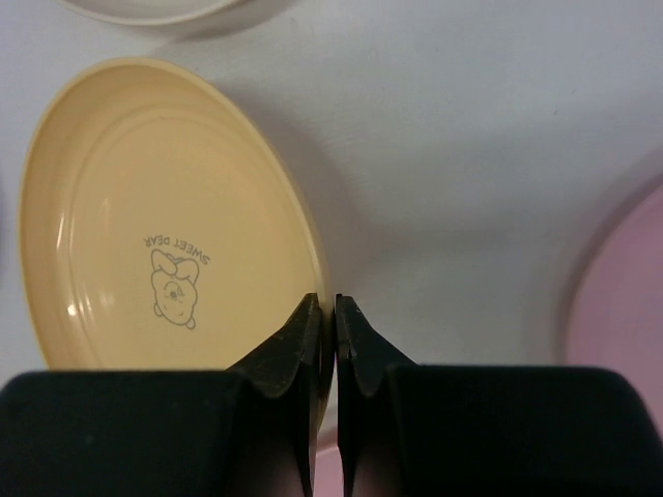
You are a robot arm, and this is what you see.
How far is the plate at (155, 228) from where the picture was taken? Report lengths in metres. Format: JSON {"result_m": 0.191}
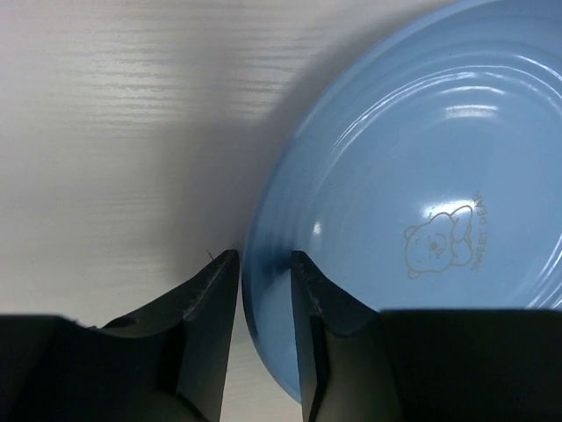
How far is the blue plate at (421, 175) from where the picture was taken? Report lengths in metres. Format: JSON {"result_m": 0.148}
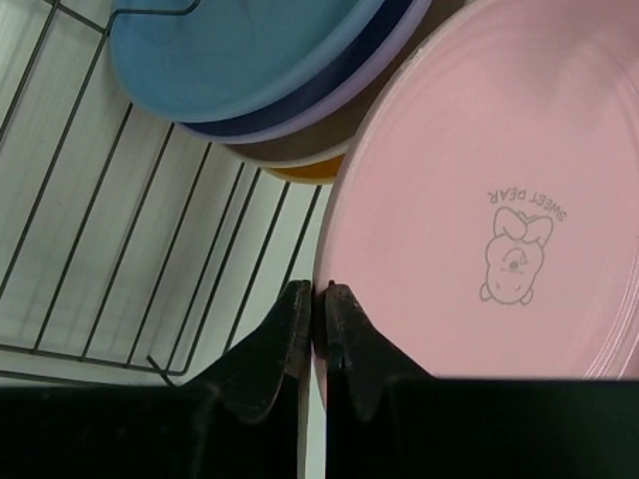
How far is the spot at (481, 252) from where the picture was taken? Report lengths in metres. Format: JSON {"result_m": 0.191}
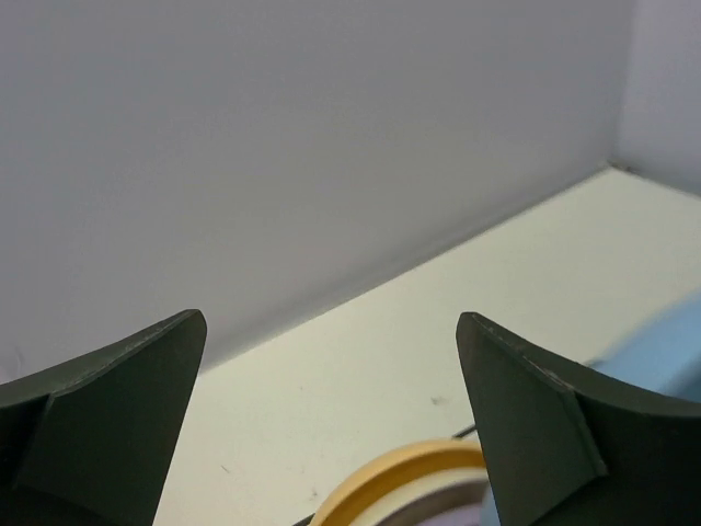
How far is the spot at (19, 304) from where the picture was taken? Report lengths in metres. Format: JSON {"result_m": 0.599}
